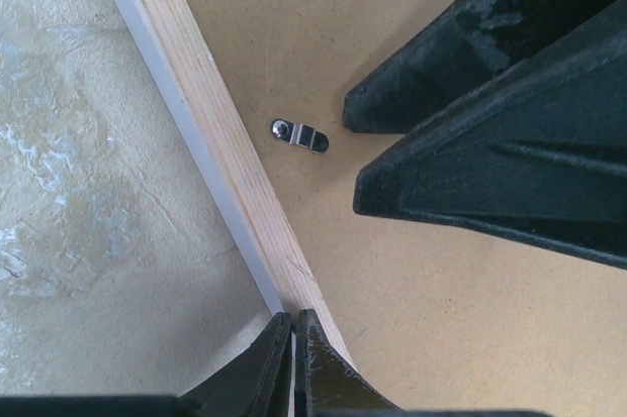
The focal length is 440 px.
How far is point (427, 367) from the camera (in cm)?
19.4
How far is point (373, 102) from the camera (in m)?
0.14
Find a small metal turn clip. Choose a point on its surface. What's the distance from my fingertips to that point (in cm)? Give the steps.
Where the fingertips would meet: at (296, 320), depth ≈ 14.8 cm
Small metal turn clip: at (295, 133), depth ≈ 15.3 cm
Forward = object depth - fingertip depth = 15.3 - 14.8 = 0.5 cm
Right of the fingertips ≈ 0.0 cm
Down from the fingertips ≈ -6.5 cm
Distance = √(forward² + right² + down²) = √(0.5² + 0.0² + (-6.5)²) = 6.5 cm
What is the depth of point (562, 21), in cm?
12.7
